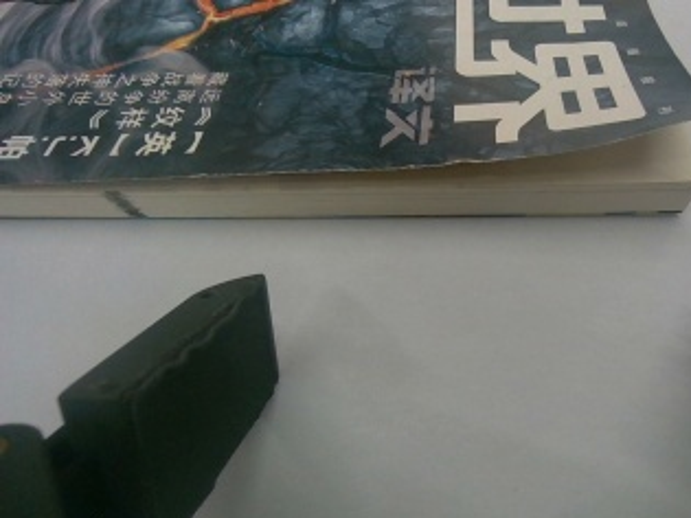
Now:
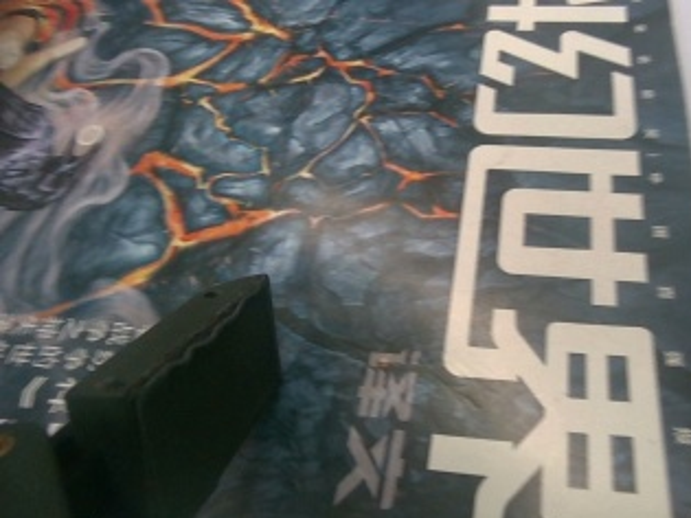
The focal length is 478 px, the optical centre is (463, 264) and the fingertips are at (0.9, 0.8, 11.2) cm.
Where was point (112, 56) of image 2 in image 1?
out of view
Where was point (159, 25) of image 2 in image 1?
out of view
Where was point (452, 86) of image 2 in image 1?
out of view
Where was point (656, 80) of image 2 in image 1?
out of view
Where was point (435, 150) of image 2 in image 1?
out of view
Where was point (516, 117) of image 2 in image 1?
out of view
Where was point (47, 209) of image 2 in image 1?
[77, 2]
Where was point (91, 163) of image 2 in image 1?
out of view
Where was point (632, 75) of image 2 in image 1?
out of view
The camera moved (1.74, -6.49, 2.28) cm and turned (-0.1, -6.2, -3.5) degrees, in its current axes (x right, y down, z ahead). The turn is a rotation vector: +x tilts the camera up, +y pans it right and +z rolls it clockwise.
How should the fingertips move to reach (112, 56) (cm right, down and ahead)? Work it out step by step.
Same point in image 1: out of view, so can't triangulate
Depth by eye ≈ 14.5 cm
Right of the camera ≈ -10.8 cm
Down from the camera ≈ -6.4 cm
Offset = (right, down, depth) - fingertips = (-10.8, -6.4, 14.5) - (0.9, 0.8, 11.2) = (-11.7, -7.2, 3.3) cm
If I closed now, would that point be between the fingertips? no
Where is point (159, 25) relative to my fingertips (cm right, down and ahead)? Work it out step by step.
Same point in image 1: out of view, so can't triangulate
Depth by eye ≈ 15.0 cm
Right of the camera ≈ -9.7 cm
Down from the camera ≈ -7.6 cm
Offset = (right, down, depth) - fingertips = (-9.7, -7.6, 15.0) - (0.9, 0.8, 11.2) = (-10.6, -8.4, 3.8) cm
If I closed now, would that point be between the fingertips? no
